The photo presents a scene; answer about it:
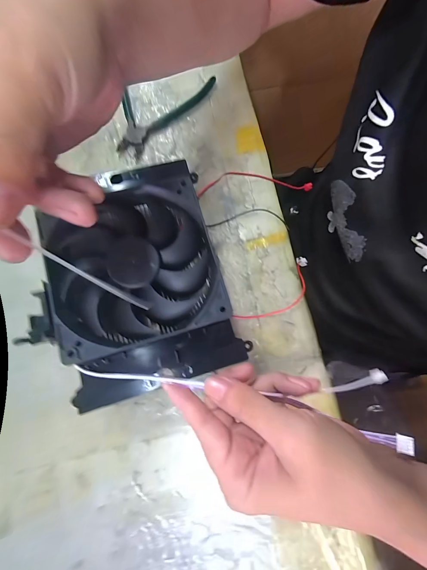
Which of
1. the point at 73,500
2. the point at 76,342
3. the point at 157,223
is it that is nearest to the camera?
the point at 76,342

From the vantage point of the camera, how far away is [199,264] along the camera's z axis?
0.194 meters

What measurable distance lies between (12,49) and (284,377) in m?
0.217

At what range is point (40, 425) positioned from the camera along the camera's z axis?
24.0 centimetres

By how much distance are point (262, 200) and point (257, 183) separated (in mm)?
23

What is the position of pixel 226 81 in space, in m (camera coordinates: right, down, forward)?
(0.016, -0.260, 0.325)

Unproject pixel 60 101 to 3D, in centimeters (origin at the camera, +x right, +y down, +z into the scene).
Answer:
(-6.0, -7.2, 10.0)

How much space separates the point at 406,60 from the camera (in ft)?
0.559

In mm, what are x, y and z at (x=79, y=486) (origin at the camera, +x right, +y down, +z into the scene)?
(-122, 183, 232)

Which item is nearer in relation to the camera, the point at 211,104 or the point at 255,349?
the point at 255,349

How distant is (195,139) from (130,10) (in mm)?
184

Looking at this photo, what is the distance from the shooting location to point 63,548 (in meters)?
0.221

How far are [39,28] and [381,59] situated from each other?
226 millimetres

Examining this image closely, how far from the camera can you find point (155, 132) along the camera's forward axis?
30.7 cm

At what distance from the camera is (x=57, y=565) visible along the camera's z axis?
219 millimetres

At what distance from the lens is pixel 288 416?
0.150 metres

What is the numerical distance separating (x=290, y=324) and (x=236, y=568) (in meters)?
0.217

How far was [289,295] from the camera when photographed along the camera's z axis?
270 millimetres

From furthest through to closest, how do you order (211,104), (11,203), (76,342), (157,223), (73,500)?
(211,104), (73,500), (157,223), (76,342), (11,203)

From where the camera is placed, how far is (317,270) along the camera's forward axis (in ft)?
1.070

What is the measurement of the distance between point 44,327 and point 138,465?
16.1 cm

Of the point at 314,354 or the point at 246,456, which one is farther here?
the point at 314,354

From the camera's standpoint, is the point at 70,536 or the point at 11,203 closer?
the point at 11,203
